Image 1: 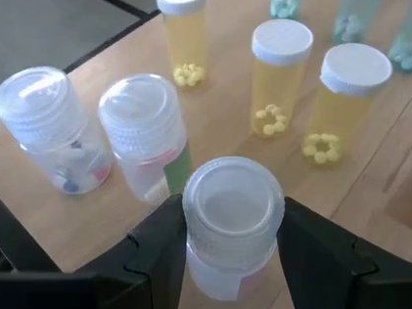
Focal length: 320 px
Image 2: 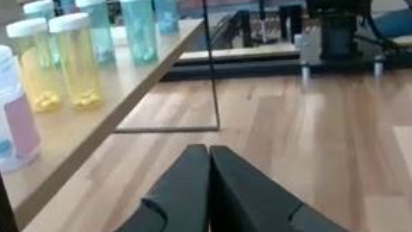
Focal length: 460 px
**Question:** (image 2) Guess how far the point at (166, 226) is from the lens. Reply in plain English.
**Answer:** 0.067 m, roughly.

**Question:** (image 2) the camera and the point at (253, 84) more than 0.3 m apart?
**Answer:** Yes.

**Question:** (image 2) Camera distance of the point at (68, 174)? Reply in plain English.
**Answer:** Roughly 0.236 m.

